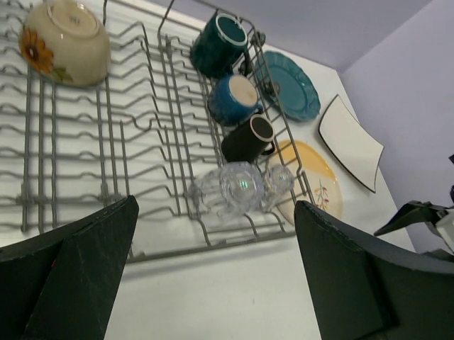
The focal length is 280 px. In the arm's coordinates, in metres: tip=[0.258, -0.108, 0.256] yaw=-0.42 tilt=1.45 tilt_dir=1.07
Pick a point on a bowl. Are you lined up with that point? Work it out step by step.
Bowl: pixel (64, 40)
Spot straight below the gripper: (114, 275)
Error right in the picture ≈ -0.131 m
Error up in the picture ≈ 0.251 m
Picture right, in the arm's axes = (cos(yaw), sin(yaw)) = (cos(-0.42), sin(-0.42)) = (0.913, -0.408)
Picture up, in the arm's axes = (-sin(yaw), cos(yaw)) = (0.408, 0.913)
Move = error right × picture right + error up × picture up = -0.131 × (0.913, -0.408) + 0.251 × (0.408, 0.913) = (-0.017, 0.283) m
Target = tip + move = (0.258, -0.108) + (-0.017, 0.283) = (0.241, 0.175) m
Length of the move = √((-0.017)² + 0.283²) = 0.284 m
Lined up (within 0.02 m)? 0.284 ≥ 0.02, so no
